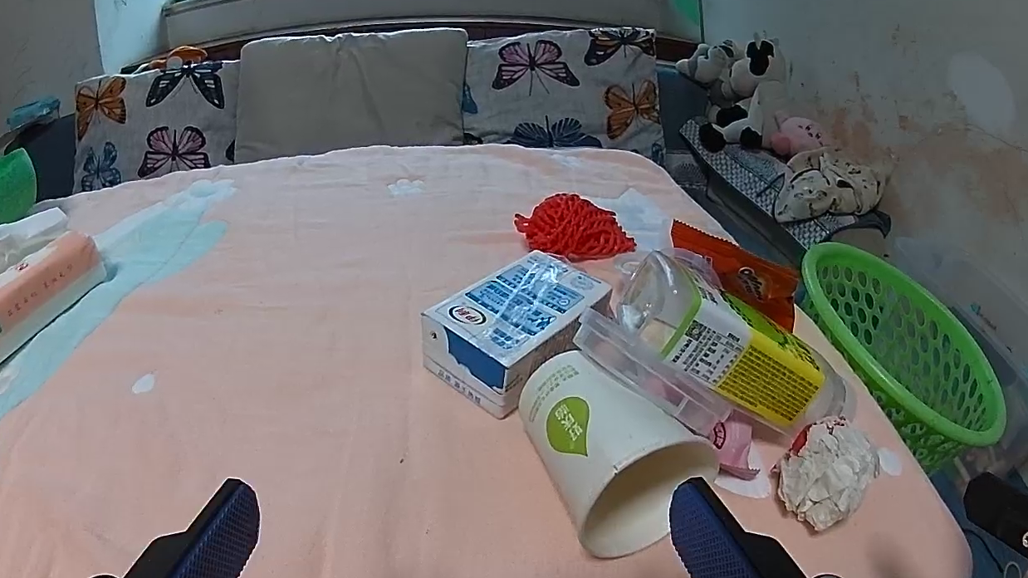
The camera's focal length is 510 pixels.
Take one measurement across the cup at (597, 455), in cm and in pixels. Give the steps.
Actual size ≈ 5.4 cm
Edge pixels: (561, 497), (647, 400)
Size in the image = √((647 - 561)² + (497 - 400)²) = 130 px
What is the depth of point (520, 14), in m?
1.730
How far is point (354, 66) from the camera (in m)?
1.104
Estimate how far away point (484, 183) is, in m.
0.551
